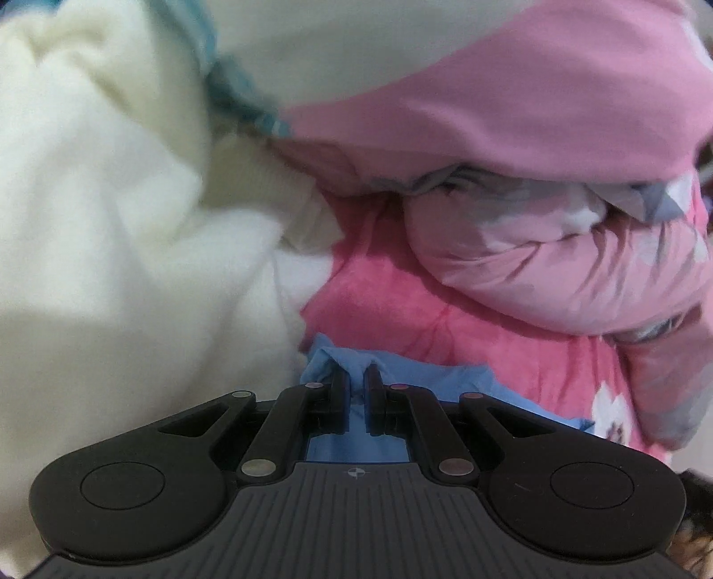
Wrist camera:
Query: The blue garment at (414, 374) and the point at (588, 306): which is further from the camera?
Result: The point at (588, 306)
Query: Which is further into the scene, the point at (335, 21) or the point at (470, 335)?
Result: The point at (470, 335)
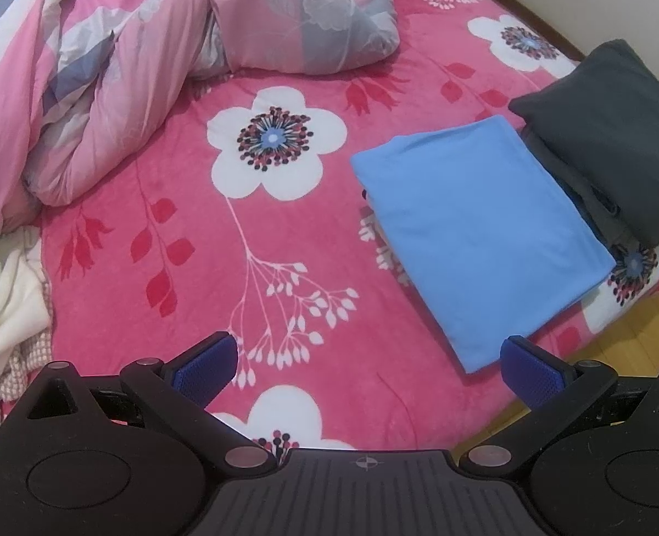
Query: The point at (350, 111) and the bed at (312, 265): which is further from the camera?
Result: The point at (350, 111)
Query: Which is further into the scene, the point at (265, 111) or the point at (483, 272)?
Result: The point at (265, 111)
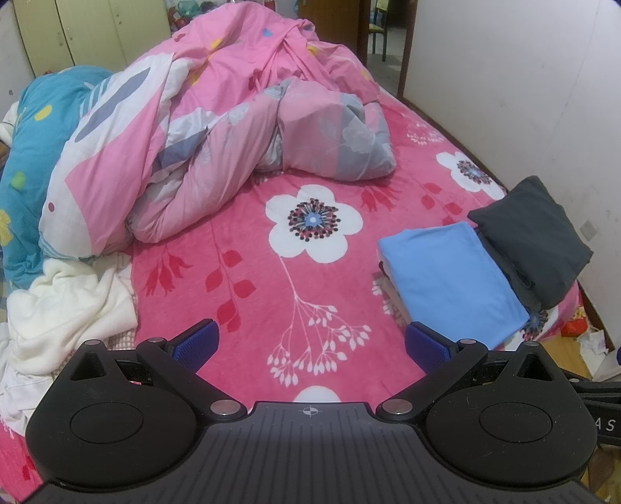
Query: The point at (462, 33) and the pink floral bed at (248, 248): which is further from the camera?
Result: The point at (462, 33)
Query: Which is further into the scene, the folded light-blue garment at (450, 279) or the point at (456, 165)?
Result: The point at (456, 165)
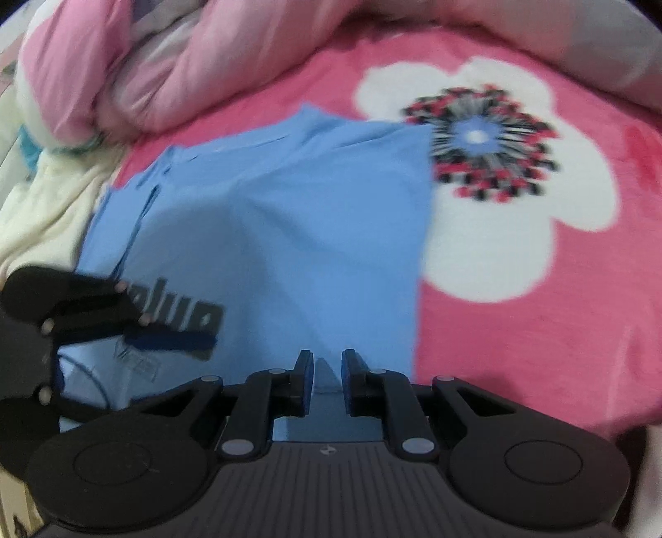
Query: The shirt at (290, 215) and the blanket at (538, 331): which is further from the camera?
Result: The shirt
Query: Which is further into the scene, the point at (168, 152) or the point at (486, 399)?
Result: The point at (168, 152)
